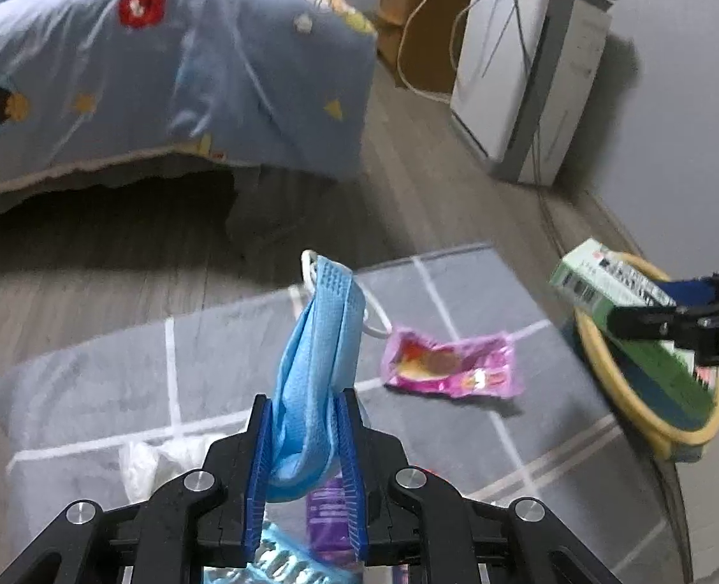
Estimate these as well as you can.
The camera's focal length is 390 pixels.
Is distance camera to point (x=185, y=101) smaller than 40 in? Answer yes or no.
Answer:
yes
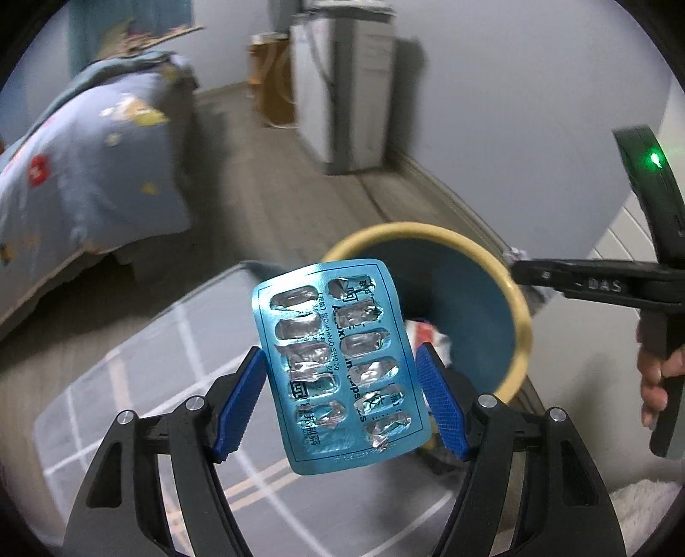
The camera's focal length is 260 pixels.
Is distance camera to point (x=501, y=137) smaller than 37 in? Answer yes or no.
Answer:
yes
